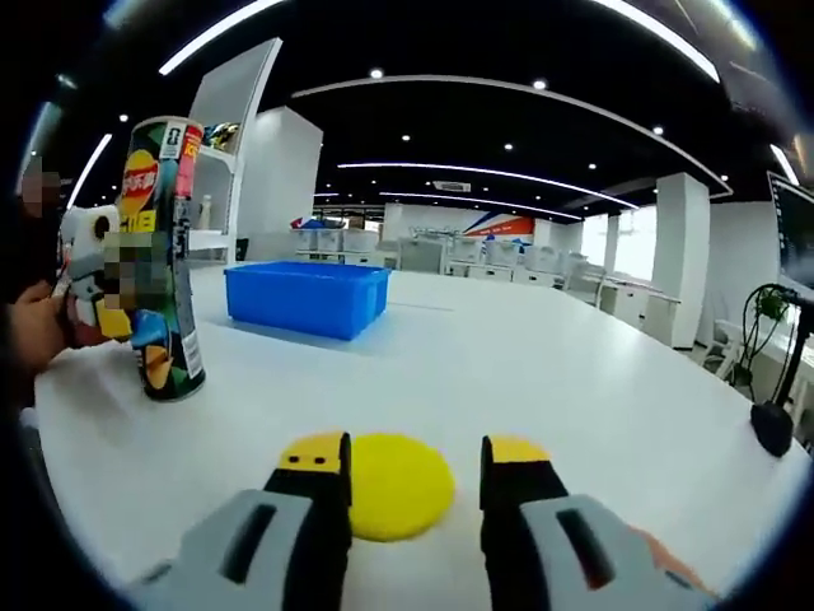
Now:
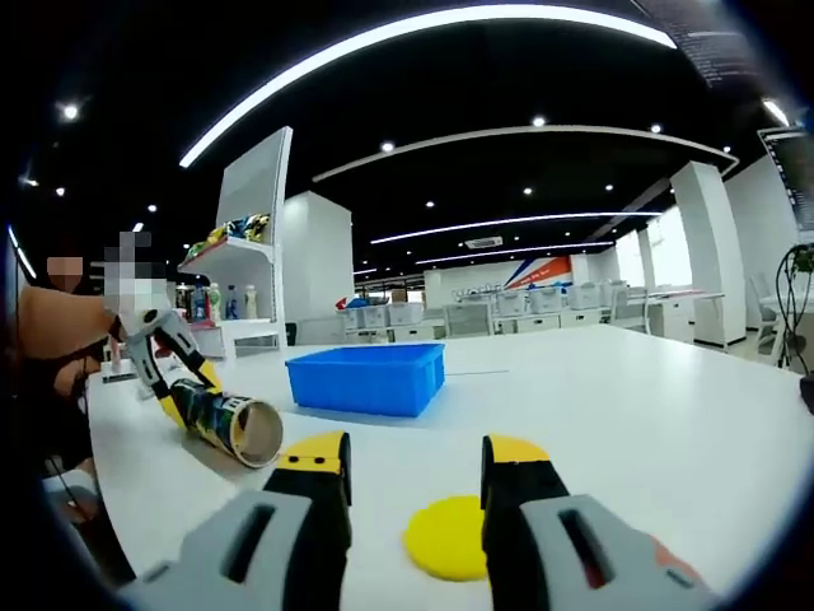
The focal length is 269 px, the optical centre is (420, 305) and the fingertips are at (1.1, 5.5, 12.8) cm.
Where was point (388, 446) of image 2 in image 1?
[319, 369]
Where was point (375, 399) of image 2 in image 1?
[311, 318]
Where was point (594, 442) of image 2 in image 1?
[539, 402]
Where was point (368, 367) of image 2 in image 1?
[309, 284]
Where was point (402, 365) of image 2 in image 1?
[344, 284]
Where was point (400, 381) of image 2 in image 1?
[339, 303]
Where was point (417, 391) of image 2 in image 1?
[355, 315]
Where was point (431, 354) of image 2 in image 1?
[375, 277]
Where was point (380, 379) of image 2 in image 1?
[320, 299]
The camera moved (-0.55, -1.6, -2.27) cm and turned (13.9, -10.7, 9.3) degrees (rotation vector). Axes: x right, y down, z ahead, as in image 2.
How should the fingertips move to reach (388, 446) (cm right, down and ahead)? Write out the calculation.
In image 1: (319, 369)
Lens distortion: small
Corrected for the turn = (319, 369) rotated by (-13.9, 10.7, -9.3) degrees = (384, 451)
Parallax in y = 451 − 446 = 5 px, too small to triangulate
Estimated depth ≈ 24.9 cm
Right of the camera ≈ -3.3 cm
Down from the camera ≈ 14.4 cm
From the fingertips = (right, down, depth) − fingertips = (-3.3, 14.4, 24.9) − (1.1, 5.5, 12.8) = (-4.4, 8.9, 12.1) cm
Would closing now pinch that exact spot? no
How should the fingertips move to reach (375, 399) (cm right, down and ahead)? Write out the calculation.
In image 1: (311, 318)
Lens distortion: small
Corrected for the turn = (311, 318) rotated by (-13.9, 10.7, -9.3) degrees = (371, 396)
Parallax in x = 371 − 375 = -4 px, too small to triangulate
Estimated depth ≈ 34.0 cm
Right of the camera ≈ -6.0 cm
Down from the camera ≈ 12.4 cm
From the fingertips = (right, down, depth) − fingertips = (-6.0, 12.4, 34.0) − (1.1, 5.5, 12.8) = (-7.1, 6.9, 21.2) cm
Would closing now pinch that exact spot? no
